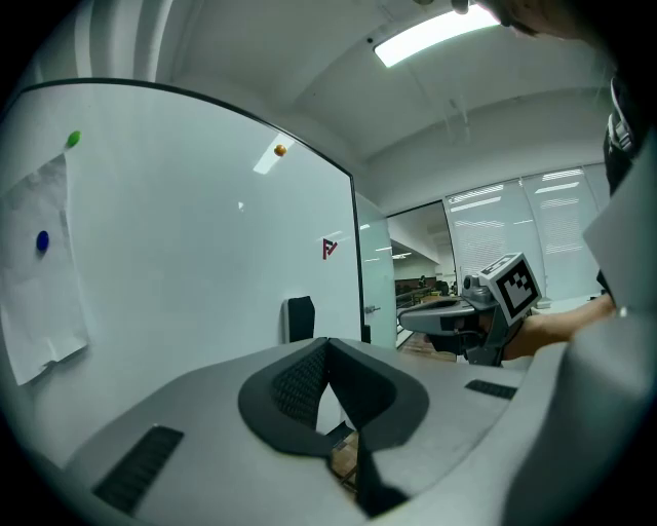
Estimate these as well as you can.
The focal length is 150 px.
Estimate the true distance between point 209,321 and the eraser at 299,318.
~16.5 cm

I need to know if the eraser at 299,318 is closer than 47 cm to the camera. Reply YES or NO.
YES

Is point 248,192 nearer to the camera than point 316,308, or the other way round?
Point 248,192

